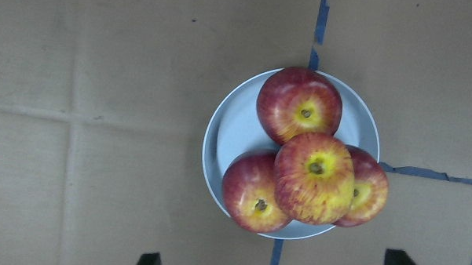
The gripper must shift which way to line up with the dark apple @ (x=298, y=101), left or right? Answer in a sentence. In this image, the dark apple @ (x=298, y=101) sits on the gripper's right.
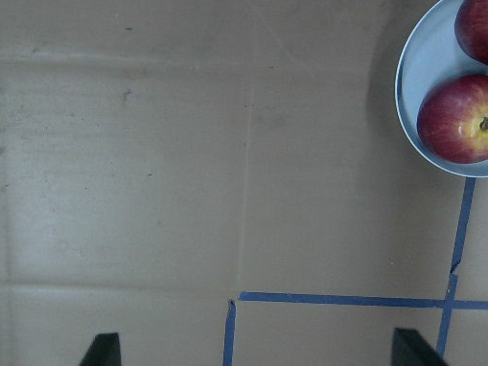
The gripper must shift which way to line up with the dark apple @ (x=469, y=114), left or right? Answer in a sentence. In this image, the dark apple @ (x=469, y=114) sits on the gripper's right.
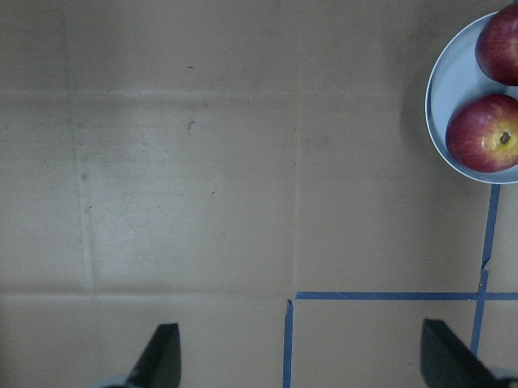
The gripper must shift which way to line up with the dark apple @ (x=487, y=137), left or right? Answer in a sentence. In this image, the dark apple @ (x=487, y=137) sits on the gripper's right.
